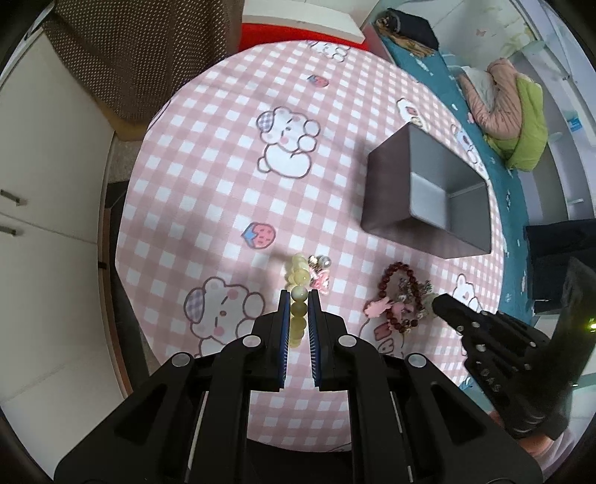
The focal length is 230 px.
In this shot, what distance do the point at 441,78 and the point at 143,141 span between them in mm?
1430

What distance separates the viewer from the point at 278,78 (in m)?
0.212

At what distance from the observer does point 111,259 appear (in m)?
0.688

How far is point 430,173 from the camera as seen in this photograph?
23.5cm

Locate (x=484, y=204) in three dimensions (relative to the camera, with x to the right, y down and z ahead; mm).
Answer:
(220, -41, 202)

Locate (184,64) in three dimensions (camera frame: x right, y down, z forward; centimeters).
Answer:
(-29.5, -45.5, 40.7)

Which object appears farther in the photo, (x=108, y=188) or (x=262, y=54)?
(x=108, y=188)

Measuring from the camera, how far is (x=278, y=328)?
8.8 centimetres

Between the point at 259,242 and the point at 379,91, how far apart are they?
0.871 ft

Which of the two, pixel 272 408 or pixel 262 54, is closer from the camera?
pixel 272 408

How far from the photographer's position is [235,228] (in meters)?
0.179

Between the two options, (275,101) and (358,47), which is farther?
(358,47)

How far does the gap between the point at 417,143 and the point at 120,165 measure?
106.7 centimetres

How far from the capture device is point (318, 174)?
0.207 m

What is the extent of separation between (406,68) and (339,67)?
873 mm

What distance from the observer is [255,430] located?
0.508 ft

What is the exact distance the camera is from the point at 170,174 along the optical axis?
0.548ft

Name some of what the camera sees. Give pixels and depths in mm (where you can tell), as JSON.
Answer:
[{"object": "yellow bead bracelet", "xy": [298, 277]}, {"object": "red bracelet", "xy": [396, 290]}, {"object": "pink checked cloth", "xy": [209, 156], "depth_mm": 179}]
